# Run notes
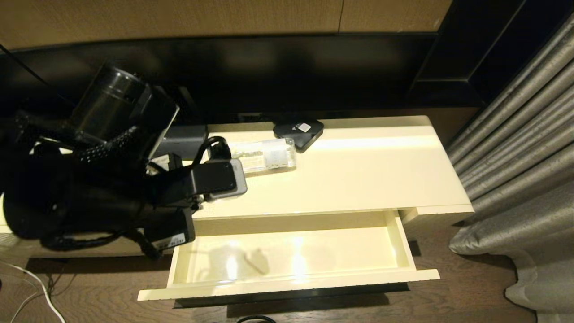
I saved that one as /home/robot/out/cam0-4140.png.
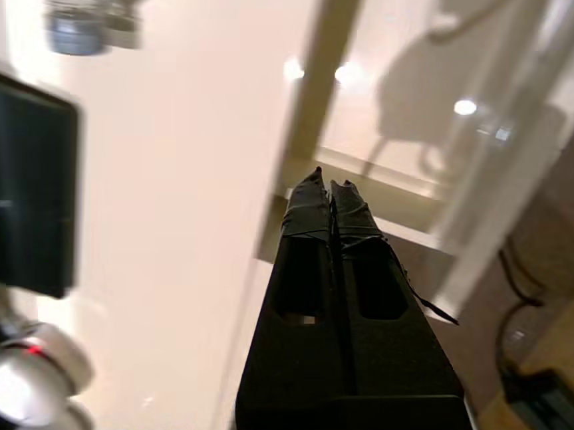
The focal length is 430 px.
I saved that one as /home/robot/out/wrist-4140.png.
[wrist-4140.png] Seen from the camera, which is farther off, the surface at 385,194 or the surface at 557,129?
surface at 385,194
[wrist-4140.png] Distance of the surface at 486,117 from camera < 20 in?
Yes.
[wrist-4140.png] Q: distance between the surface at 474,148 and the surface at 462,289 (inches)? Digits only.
4.9
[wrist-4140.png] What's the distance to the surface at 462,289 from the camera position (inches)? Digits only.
12.8
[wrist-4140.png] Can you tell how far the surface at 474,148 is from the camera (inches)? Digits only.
14.6
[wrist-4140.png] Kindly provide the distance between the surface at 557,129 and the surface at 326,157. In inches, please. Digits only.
7.9
